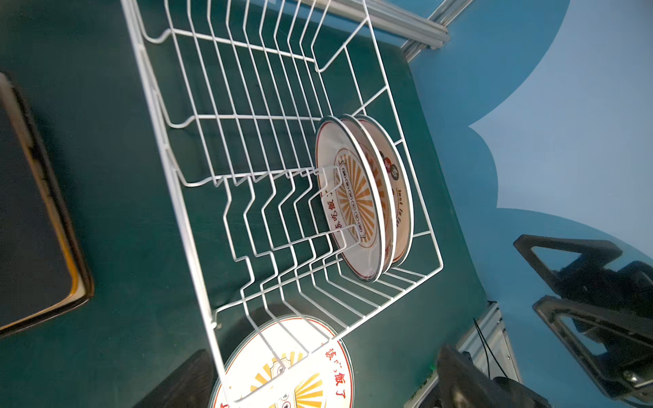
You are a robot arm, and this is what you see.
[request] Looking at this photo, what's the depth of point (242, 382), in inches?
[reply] 10.5
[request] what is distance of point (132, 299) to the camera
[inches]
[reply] 9.3
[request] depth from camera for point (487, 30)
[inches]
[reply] 20.7
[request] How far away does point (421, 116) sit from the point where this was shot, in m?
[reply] 0.619
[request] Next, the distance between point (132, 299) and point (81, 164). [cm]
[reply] 13.7
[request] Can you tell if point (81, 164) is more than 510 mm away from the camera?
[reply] Nope.
